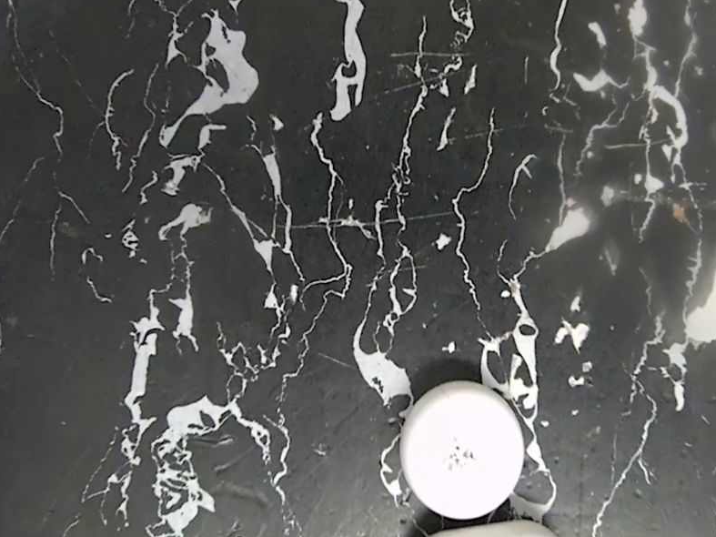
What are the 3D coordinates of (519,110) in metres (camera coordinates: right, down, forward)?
(0.072, -0.066, 0.262)

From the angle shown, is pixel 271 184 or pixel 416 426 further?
pixel 271 184

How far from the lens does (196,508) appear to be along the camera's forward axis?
0.26 m

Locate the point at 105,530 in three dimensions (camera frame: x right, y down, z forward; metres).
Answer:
(-0.101, 0.100, 0.262)

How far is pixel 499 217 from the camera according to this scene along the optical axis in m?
0.26

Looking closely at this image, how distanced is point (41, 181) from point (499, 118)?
19.7cm

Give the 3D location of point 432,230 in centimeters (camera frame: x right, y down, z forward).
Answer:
(3.3, -1.6, 26.2)

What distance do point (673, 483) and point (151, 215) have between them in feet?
0.81

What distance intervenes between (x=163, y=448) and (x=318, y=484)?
0.216ft

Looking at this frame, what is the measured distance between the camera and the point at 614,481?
25.5 cm

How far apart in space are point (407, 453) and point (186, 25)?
0.19 meters

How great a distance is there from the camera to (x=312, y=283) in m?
0.26

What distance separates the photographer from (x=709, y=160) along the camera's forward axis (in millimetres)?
258

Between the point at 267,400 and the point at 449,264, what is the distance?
0.09 m

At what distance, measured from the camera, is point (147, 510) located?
262mm

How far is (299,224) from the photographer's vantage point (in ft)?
0.87

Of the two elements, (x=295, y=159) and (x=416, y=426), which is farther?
(x=295, y=159)

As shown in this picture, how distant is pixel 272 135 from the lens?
266 millimetres

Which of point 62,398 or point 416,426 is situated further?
point 62,398

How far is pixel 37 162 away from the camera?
270 mm

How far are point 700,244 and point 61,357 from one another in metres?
0.28
